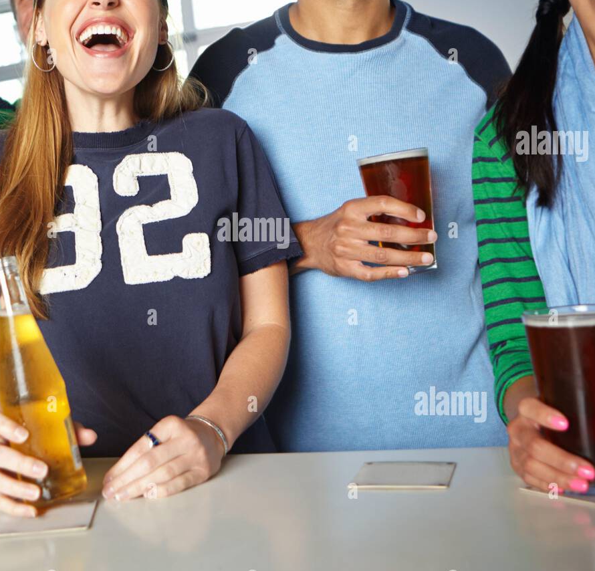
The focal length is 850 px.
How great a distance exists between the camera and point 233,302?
57.8 inches

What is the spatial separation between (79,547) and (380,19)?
137 centimetres

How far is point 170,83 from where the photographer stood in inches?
63.6

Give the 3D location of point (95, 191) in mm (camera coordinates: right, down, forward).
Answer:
(-355, -165, 1469)

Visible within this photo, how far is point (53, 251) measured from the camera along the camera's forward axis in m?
1.43

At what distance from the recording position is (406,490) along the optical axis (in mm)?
962

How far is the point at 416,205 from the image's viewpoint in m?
1.32

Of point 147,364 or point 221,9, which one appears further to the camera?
point 221,9

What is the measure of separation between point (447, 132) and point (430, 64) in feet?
0.51

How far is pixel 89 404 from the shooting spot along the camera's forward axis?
144cm

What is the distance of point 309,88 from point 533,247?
663 mm

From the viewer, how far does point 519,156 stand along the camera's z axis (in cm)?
135

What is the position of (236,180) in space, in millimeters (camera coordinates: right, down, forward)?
(-110, -192, 1539)

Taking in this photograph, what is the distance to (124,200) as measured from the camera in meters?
1.47

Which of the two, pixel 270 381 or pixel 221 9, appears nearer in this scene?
pixel 270 381

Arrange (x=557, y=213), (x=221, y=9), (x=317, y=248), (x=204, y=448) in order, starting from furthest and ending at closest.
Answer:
(x=221, y=9) → (x=317, y=248) → (x=557, y=213) → (x=204, y=448)

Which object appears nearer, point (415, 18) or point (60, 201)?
point (60, 201)

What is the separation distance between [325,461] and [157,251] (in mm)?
525

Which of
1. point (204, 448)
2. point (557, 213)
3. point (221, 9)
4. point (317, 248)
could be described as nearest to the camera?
point (204, 448)

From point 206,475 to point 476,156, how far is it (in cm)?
69

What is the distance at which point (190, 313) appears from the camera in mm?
1436

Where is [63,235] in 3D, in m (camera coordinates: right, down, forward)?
(-0.40, -0.09, 1.43)

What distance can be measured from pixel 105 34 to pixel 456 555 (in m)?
1.06
